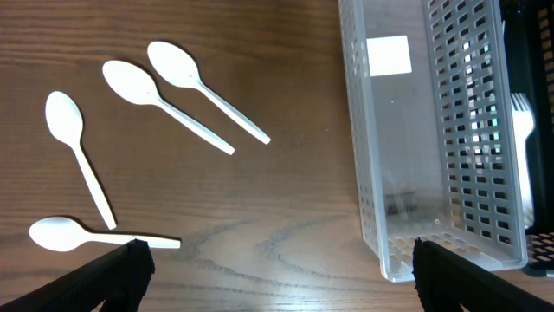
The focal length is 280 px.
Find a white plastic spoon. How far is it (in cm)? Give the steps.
Location: (130, 81)
Opposite edges: (105, 63), (218, 148)
Apparent size = √((218 - 105)² + (148 - 63)²) = 141 px
Physical size ≈ 15.9 cm
Distance from the camera = focal length · physical size / apparent size = 280 · 15.9 / 141 = 31.6 cm
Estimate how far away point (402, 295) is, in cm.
32.7
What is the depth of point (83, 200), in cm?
31.4
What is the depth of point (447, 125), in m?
0.315
